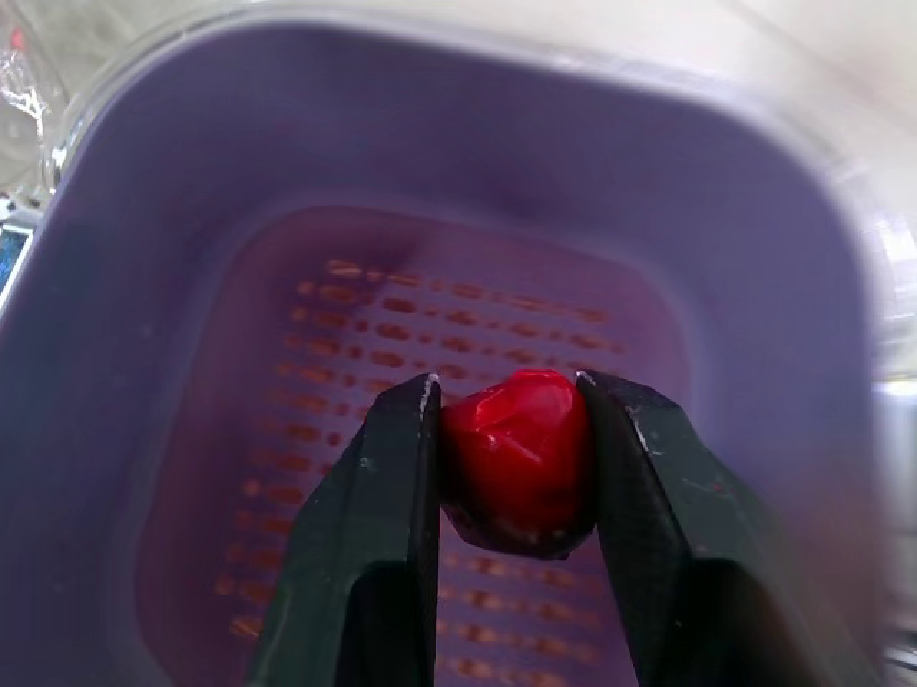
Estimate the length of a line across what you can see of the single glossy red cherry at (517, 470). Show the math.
Real span ≈ 2.7 cm
Edge pixels: (517, 371), (517, 554)
Span in the image = 554 - 371 = 183 px
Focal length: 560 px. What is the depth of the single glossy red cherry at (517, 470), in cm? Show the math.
Depth = focal length * real span / span in the image = 560 * 2.7 / 183 = 8.3 cm
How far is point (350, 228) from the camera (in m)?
0.161
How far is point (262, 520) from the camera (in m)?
0.141
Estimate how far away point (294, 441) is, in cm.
14.8
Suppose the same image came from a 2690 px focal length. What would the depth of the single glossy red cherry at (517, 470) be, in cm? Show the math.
Depth = focal length * real span / span in the image = 2690 * 2.7 / 183 = 39.7 cm
